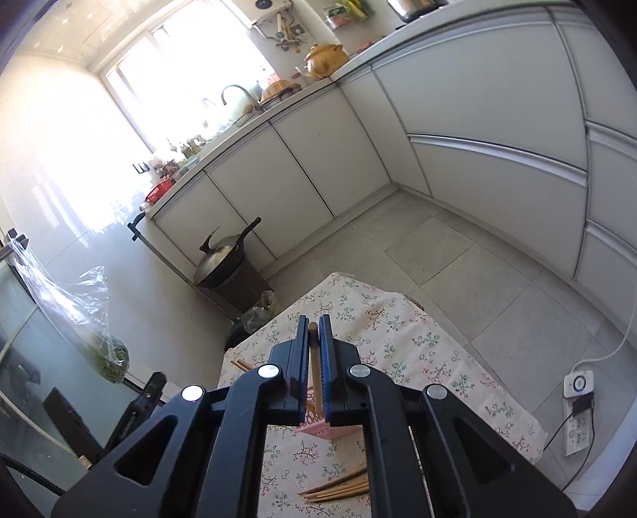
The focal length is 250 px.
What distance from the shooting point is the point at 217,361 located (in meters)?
0.992

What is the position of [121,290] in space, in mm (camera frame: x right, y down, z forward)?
(-698, 97, 681)

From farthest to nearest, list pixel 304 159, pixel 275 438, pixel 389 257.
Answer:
1. pixel 304 159
2. pixel 389 257
3. pixel 275 438

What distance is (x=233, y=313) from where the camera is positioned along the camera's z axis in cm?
116.2

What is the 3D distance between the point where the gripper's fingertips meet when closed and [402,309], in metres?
0.415

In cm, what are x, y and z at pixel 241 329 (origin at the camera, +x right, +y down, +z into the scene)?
(-33.9, 30.3, 107.2)

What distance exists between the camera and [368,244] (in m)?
1.195

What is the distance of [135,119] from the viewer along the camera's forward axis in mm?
1296

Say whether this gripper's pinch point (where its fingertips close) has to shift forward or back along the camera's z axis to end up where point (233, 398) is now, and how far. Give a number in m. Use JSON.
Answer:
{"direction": "back", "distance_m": 0.063}

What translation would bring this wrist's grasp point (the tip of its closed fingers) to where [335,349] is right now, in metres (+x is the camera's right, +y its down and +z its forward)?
(0.007, -0.001, -0.033)

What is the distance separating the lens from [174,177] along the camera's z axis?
141.3cm

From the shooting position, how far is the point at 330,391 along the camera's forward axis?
74 mm

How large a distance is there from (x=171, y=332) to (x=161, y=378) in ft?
2.456

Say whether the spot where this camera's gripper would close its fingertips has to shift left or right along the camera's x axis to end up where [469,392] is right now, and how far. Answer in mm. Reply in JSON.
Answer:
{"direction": "right", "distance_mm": 244}

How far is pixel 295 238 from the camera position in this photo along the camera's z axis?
138.5 centimetres

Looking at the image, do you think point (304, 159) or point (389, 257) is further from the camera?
point (304, 159)

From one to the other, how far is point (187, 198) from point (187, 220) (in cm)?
12.0

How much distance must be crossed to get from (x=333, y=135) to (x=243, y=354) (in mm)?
1085

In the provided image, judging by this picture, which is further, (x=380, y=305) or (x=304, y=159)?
(x=304, y=159)

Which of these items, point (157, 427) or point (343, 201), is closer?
point (157, 427)

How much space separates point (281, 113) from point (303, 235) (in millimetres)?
682

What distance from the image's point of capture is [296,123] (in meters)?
1.076

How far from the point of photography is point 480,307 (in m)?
0.629

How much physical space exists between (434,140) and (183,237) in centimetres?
127.5

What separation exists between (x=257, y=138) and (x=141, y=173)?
2.818 feet

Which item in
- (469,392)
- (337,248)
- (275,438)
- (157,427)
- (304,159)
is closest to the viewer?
(157,427)

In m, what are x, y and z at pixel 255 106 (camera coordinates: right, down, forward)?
(-0.374, -0.989, 1.283)
